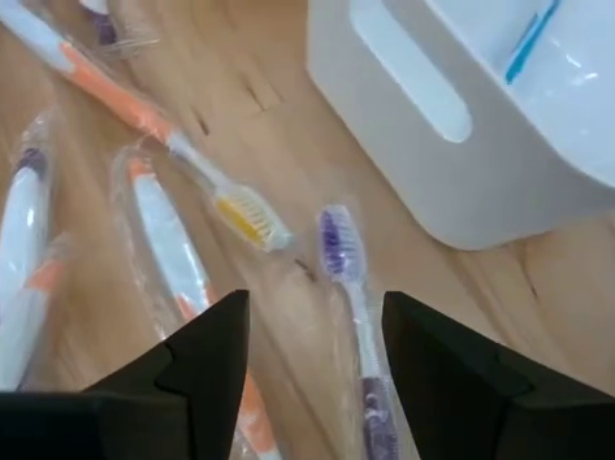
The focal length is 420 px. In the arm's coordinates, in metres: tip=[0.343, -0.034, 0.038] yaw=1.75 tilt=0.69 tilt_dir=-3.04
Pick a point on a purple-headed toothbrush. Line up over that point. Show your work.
Purple-headed toothbrush: pixel (353, 293)
Spot straight below the gripper: (296, 330)
Offset right in the image ≈ 0.022 m
Offset up in the image ≈ 0.014 m
Image right, in the arm's axes = (cos(yaw), sin(yaw)) = (cos(1.75), sin(1.75)) = (-0.178, 0.984)
Image up, in the arm's axes = (-sin(yaw), cos(yaw)) = (-0.984, -0.178)
Move = offset right · image right + offset up · image up = 0.022 · (-0.178, 0.984) + 0.014 · (-0.984, -0.178) = (-0.018, 0.019) m
Goal = tip + move = (0.343, -0.034) + (-0.018, 0.019) = (0.325, -0.015) m
Length of the move = √((-0.018)² + 0.019²) = 0.026 m
Lined up before the move (within 0.02 m)? 0.026 ≥ 0.02, so no
